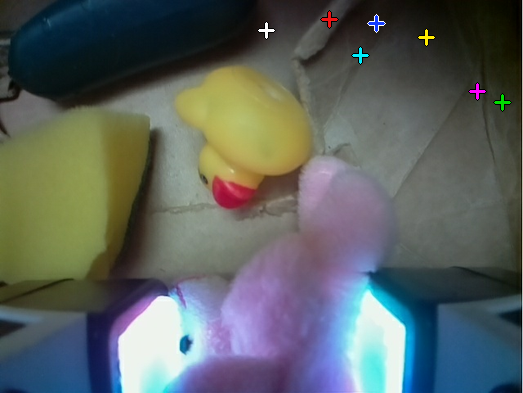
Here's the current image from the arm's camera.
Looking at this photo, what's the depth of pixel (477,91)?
4 inches
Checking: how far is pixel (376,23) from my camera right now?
4 inches
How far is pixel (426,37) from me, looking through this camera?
4 inches
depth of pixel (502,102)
3 inches
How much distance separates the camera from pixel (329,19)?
4 inches
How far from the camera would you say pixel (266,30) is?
4 inches
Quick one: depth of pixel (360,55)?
4 inches
